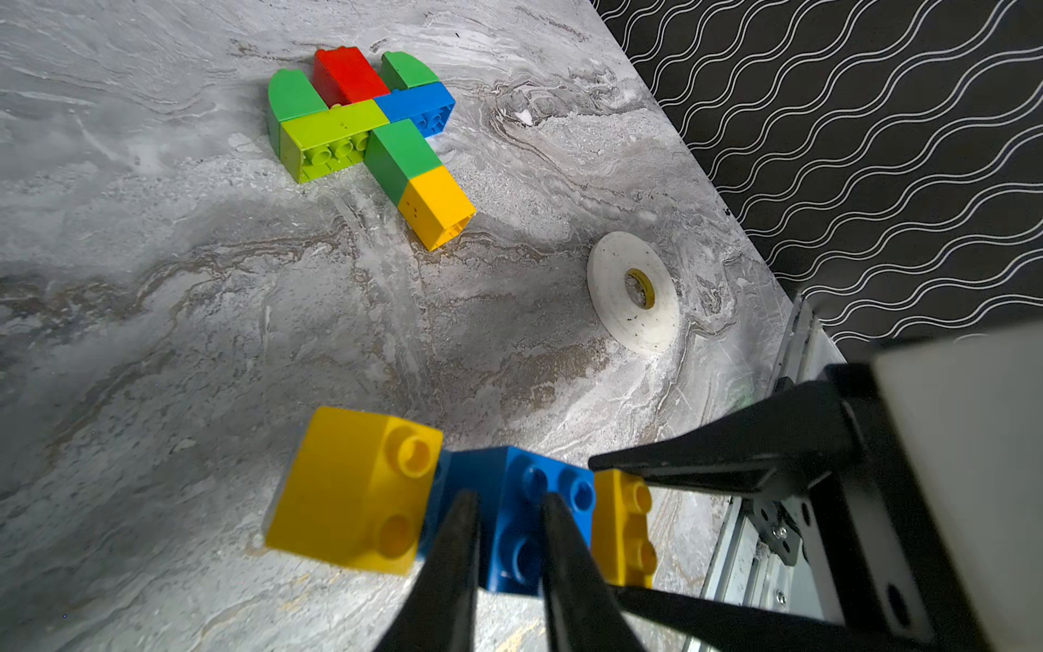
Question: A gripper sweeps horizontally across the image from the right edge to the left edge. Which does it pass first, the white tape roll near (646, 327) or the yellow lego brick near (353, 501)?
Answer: the white tape roll

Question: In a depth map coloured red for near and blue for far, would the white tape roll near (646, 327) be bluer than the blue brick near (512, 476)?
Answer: yes

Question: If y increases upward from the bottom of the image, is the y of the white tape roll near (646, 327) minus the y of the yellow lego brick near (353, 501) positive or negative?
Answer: positive

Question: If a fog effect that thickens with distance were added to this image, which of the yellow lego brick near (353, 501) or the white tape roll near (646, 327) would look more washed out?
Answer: the white tape roll

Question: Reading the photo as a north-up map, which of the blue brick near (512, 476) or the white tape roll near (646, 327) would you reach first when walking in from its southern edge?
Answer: the blue brick

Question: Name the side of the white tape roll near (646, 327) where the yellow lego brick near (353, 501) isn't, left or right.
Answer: right

